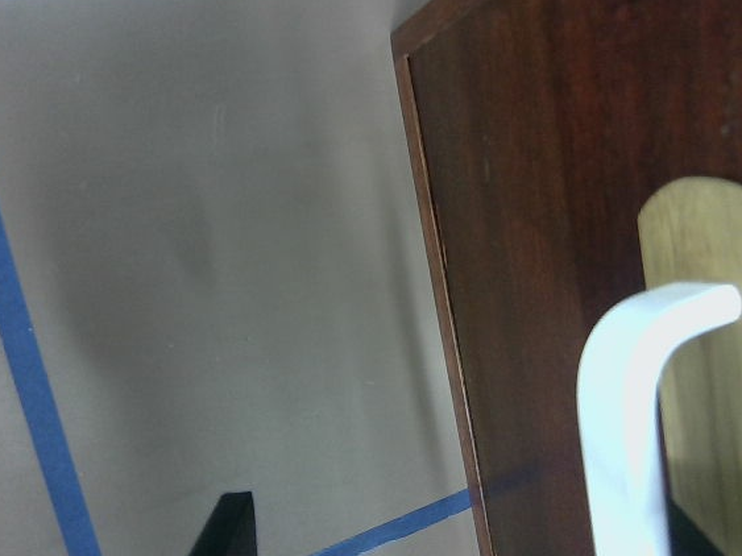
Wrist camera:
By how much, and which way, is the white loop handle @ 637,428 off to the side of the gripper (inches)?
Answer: Approximately 1.5 in to the right.
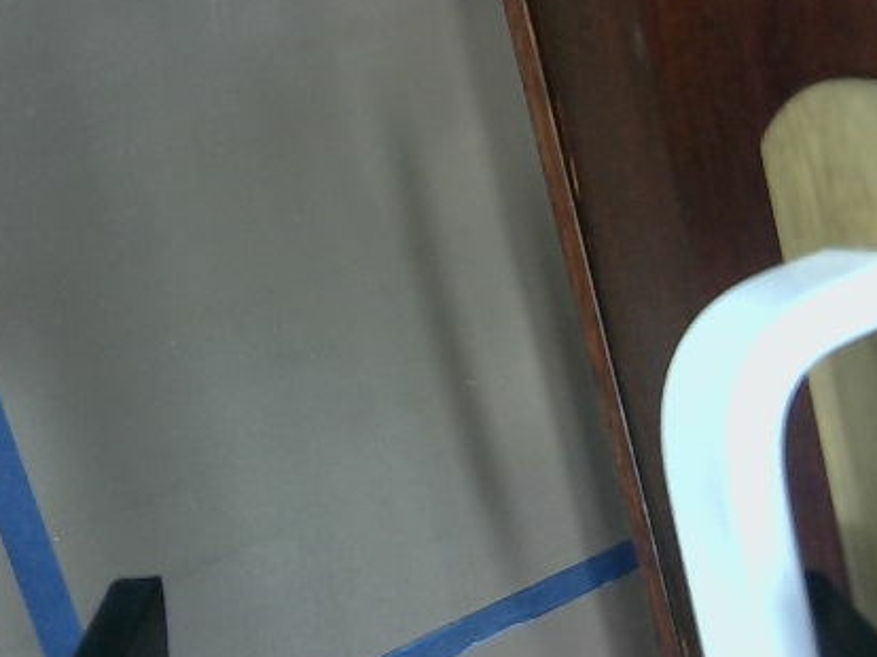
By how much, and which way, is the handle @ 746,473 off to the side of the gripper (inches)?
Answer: Approximately 1.3 in to the right.
